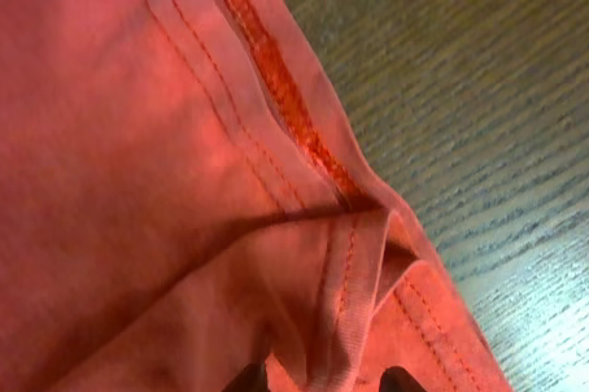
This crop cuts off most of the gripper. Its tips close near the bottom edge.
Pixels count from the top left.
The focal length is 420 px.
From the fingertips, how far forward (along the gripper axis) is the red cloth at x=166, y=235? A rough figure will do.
About 0.04 meters.
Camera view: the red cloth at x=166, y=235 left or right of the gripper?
Left.
